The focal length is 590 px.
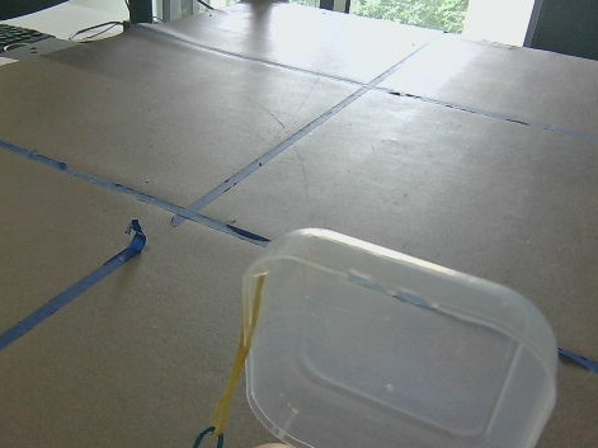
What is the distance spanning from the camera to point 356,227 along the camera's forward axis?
1.553ft

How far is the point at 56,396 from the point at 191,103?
439 mm

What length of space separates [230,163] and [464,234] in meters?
0.22

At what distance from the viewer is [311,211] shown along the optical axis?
19.22 inches

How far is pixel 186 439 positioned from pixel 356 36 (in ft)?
2.87

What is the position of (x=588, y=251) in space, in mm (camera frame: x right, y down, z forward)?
(229, 22, 476)

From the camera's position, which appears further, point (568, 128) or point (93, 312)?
point (568, 128)

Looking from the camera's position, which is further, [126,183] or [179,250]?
[126,183]

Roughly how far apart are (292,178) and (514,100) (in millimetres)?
410

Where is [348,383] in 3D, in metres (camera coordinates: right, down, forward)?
(0.021, 0.067, 0.250)

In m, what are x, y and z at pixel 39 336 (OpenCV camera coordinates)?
(-0.149, 0.065, 0.336)

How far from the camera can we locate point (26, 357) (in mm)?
322

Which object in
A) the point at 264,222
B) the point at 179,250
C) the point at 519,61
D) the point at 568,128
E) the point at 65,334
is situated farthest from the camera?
the point at 519,61

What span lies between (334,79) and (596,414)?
57.7 centimetres

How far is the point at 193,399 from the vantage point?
309 mm

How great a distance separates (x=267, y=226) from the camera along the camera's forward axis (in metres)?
0.46

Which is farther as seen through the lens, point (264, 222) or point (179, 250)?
point (264, 222)

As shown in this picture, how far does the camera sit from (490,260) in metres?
0.45

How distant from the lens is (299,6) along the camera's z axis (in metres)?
1.21

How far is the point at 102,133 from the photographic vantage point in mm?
582

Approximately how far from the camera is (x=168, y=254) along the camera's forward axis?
1.367 ft

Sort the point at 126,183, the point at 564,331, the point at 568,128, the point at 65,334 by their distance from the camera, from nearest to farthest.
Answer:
the point at 65,334
the point at 564,331
the point at 126,183
the point at 568,128

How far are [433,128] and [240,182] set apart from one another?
0.27m
